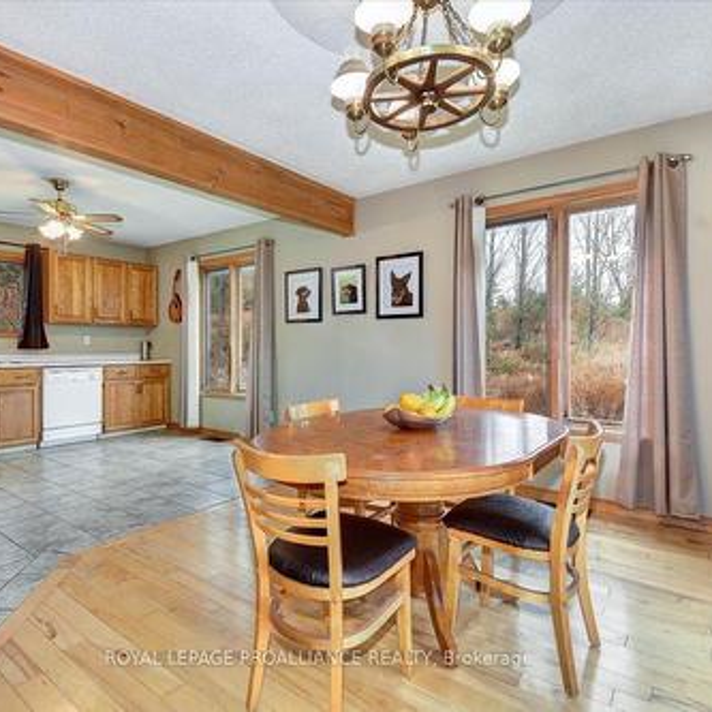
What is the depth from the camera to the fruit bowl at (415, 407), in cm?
211.1
